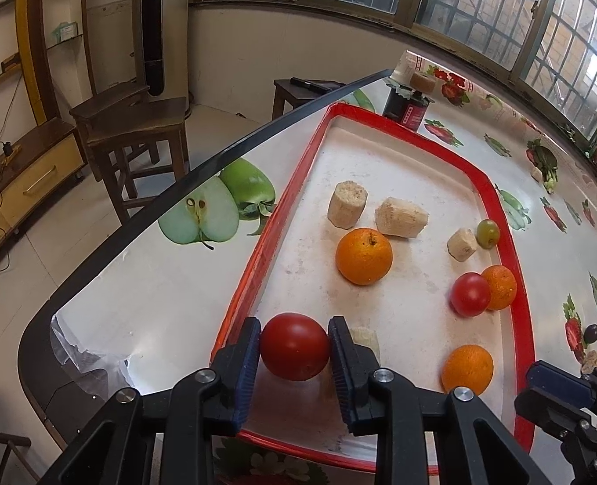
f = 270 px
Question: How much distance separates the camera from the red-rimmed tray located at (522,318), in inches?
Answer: about 6.1 inches

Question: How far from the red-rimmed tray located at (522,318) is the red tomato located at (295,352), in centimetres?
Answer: about 18.9 centimetres

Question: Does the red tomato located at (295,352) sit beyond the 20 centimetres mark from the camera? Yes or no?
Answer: no

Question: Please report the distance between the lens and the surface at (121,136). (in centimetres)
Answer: about 74.5 centimetres

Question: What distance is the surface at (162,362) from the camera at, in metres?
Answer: about 0.120 metres

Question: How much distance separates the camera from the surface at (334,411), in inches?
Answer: about 4.8 inches

